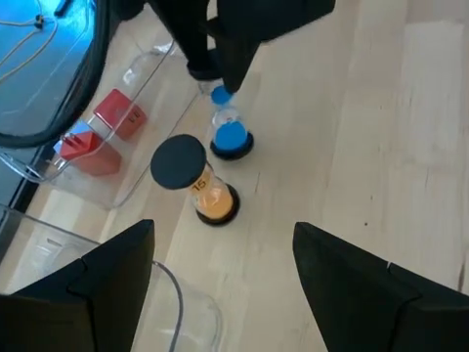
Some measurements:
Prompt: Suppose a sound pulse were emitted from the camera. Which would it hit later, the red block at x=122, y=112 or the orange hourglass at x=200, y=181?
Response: the red block

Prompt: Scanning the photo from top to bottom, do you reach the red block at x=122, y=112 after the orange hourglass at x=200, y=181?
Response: no

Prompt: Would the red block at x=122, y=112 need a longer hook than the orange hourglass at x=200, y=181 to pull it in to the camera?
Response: yes

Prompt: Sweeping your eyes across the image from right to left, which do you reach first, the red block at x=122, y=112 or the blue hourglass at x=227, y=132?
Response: the blue hourglass

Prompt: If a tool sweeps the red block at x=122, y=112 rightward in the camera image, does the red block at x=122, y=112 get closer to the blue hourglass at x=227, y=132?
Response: yes

